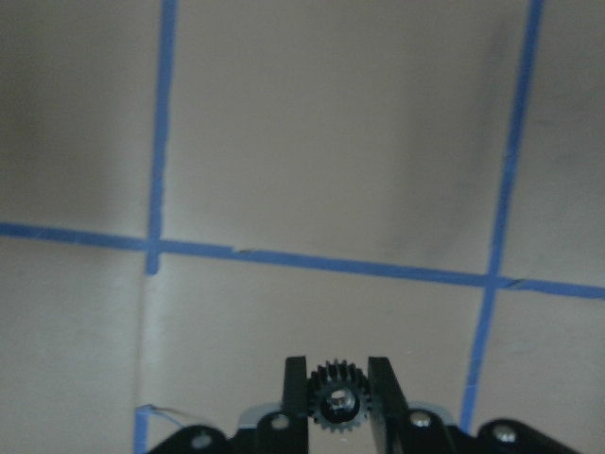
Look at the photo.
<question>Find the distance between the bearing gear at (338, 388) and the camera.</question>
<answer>13.5 centimetres</answer>
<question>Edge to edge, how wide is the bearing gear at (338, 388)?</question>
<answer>1.8 centimetres</answer>
